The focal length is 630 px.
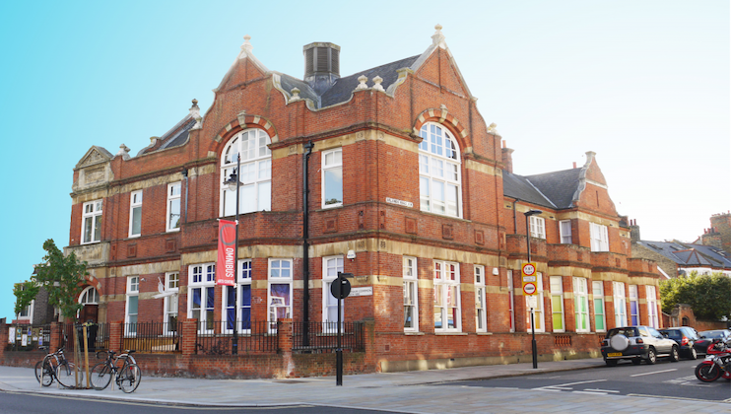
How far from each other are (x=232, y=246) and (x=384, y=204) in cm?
542

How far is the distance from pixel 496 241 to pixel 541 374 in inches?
277

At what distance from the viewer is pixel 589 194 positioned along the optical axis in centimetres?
3688

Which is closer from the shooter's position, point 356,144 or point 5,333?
point 356,144

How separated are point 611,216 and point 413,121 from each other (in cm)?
1982

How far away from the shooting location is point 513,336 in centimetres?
2714

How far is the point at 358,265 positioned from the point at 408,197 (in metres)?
3.32

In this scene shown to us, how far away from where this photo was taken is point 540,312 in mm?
30516

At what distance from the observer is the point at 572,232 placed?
118 feet

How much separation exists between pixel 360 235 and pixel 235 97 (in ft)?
27.8

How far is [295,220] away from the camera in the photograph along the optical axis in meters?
23.3

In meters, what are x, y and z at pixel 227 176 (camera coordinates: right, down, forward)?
(-5.55, -1.20, 25.39)

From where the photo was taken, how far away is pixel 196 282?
967 inches

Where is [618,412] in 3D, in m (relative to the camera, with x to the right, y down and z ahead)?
(4.23, 3.44, 10.60)

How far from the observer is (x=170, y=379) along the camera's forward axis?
1973 centimetres

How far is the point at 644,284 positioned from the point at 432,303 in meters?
20.4

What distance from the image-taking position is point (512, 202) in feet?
108

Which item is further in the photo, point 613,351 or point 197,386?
point 613,351

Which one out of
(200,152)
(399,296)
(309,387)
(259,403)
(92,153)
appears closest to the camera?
(259,403)

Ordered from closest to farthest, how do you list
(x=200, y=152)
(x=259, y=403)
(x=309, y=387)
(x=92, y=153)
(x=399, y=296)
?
(x=259, y=403) → (x=309, y=387) → (x=399, y=296) → (x=200, y=152) → (x=92, y=153)

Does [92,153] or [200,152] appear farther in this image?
[92,153]

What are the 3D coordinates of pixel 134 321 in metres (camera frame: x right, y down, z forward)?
(-10.50, 5.21, 28.77)

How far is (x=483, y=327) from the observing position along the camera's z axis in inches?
1017
